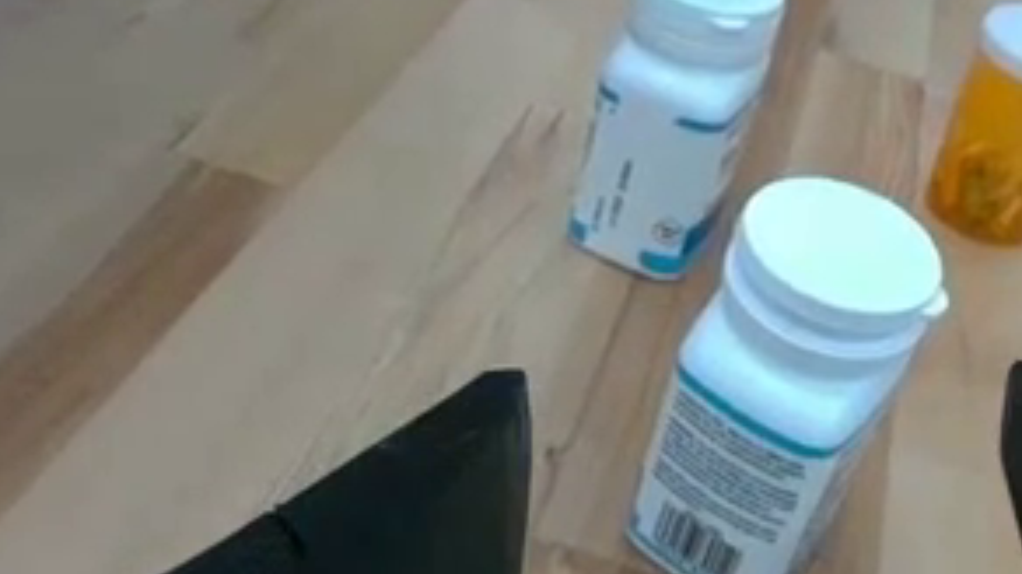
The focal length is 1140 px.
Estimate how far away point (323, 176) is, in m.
0.33
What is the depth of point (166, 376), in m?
0.26
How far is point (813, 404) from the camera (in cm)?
20.8
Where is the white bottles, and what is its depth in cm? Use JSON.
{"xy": [792, 393], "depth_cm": 20.8}
